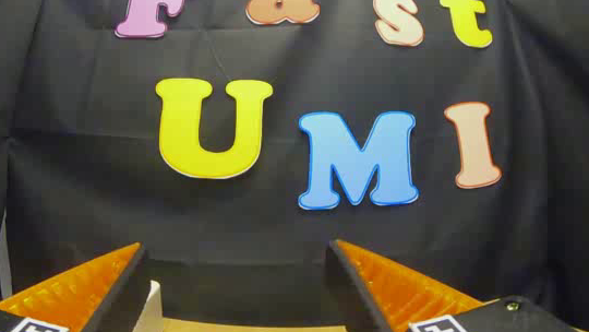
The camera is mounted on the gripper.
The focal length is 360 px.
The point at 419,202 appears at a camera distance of 98.6 cm.
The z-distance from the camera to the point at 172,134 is 87.8 cm.
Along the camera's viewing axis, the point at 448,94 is 106.6 cm out.
